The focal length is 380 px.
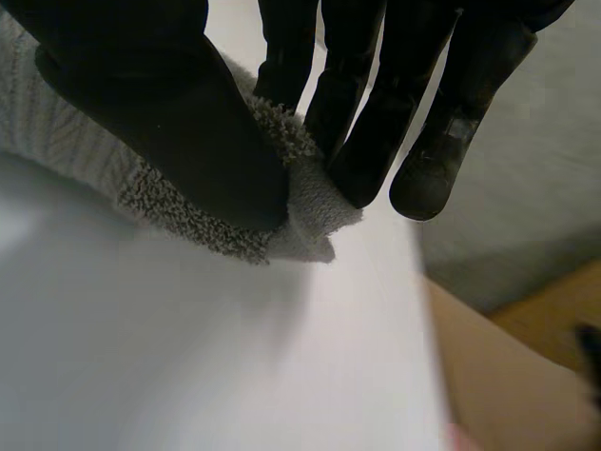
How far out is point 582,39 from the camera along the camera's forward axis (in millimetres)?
568

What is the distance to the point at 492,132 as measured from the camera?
672mm

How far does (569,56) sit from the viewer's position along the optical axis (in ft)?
1.915

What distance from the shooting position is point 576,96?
24.12 inches

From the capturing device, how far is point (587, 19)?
553 millimetres

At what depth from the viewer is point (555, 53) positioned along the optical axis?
58.5 centimetres

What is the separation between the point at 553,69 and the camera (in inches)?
23.54
